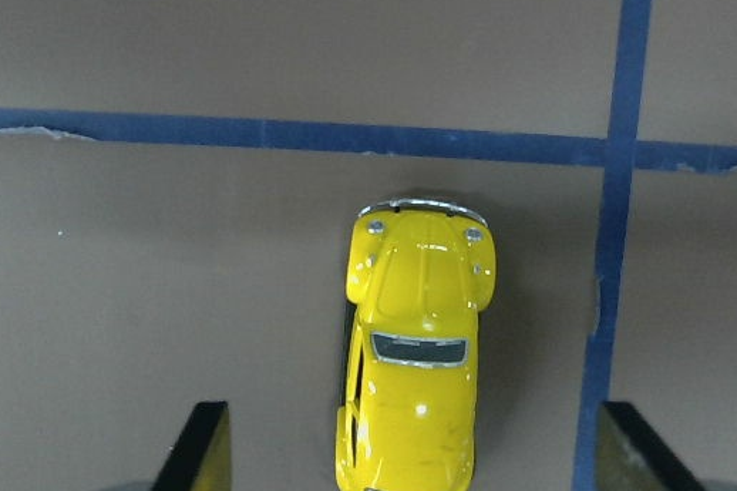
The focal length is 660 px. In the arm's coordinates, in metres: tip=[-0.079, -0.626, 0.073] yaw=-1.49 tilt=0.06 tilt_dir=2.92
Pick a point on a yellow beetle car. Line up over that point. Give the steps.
Yellow beetle car: pixel (421, 261)
Going straight down, the gripper lands at: (401, 355)
Gap right in the picture ~ 0.006 m
Gap up in the picture ~ 0.027 m
Picture right, in the arm's axes = (cos(yaw), sin(yaw)) = (cos(-1.49), sin(-1.49)) = (0.081, -0.997)
Picture up, in the arm's axes = (-sin(yaw), cos(yaw)) = (0.997, 0.081)
Move = gap right * picture right + gap up * picture up = 0.006 * (0.081, -0.997) + 0.027 * (0.997, 0.081) = (0.027, -0.004) m
New position = tip + move = (-0.079, -0.626) + (0.027, -0.004) = (-0.052, -0.630) m
Distance to move = sqrt(0.027**2 + (-0.004)**2) = 0.027 m
Lined up to begin with (within 0.02 m)? 0.027 >= 0.02, so no
